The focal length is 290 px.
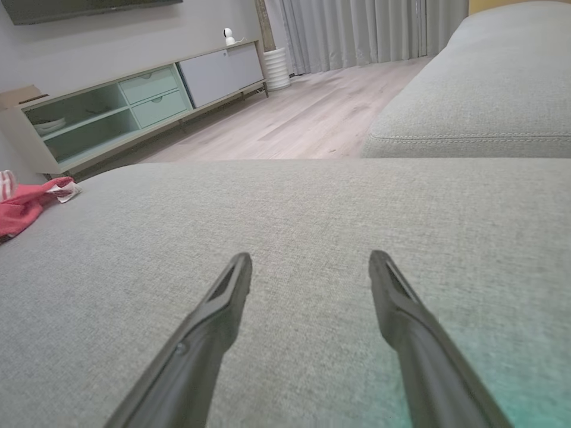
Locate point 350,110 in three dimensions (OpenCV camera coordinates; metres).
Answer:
(0.410, -0.644, 1.864)

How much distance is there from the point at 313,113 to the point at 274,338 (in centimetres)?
202.8

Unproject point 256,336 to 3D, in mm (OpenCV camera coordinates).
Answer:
(-12, 51, 118)

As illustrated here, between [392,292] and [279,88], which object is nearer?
[392,292]

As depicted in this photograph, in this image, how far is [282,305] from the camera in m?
0.128

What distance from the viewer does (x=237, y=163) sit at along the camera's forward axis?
35.7 cm

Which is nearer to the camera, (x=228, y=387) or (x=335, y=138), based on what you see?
(x=228, y=387)

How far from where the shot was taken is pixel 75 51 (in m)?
1.949

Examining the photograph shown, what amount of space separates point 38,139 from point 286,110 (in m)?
1.505

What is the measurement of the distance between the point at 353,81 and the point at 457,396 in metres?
2.952

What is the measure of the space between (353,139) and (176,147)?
1.273 meters

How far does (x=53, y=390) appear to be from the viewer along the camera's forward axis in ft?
0.410

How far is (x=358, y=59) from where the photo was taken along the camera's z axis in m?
3.350

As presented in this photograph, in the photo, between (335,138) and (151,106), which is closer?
(335,138)

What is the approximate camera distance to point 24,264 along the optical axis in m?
0.247

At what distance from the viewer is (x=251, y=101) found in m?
2.999

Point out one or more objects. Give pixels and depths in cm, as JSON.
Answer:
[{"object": "low cabinet", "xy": [122, 107], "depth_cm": 190.5}]

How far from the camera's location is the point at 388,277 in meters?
0.086
